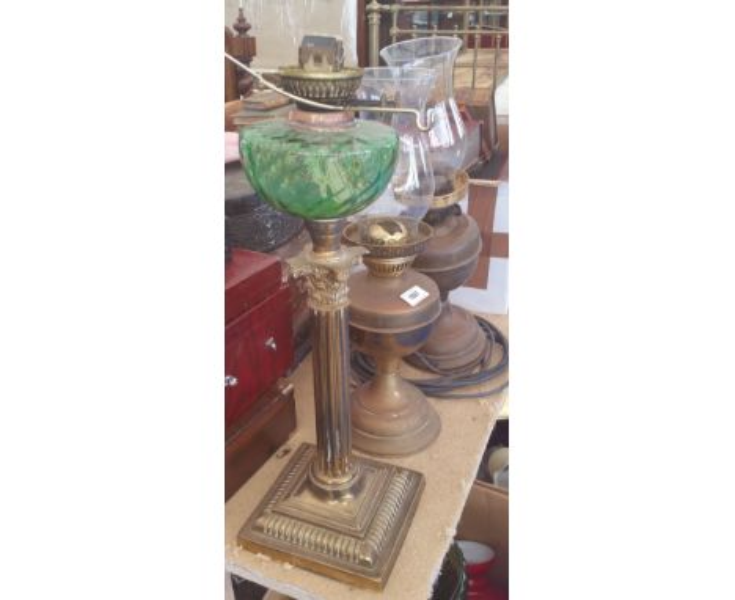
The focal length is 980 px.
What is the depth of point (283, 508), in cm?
112.9
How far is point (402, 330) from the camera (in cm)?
120.0
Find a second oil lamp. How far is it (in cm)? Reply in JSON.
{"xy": [391, 278], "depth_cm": 123.0}
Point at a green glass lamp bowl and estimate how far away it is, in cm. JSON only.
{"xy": [319, 165], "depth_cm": 91.3}
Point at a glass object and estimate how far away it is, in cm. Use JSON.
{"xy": [410, 139], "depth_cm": 124.1}
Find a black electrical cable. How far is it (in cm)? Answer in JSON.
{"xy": [451, 376], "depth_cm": 143.6}
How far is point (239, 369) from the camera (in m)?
1.175
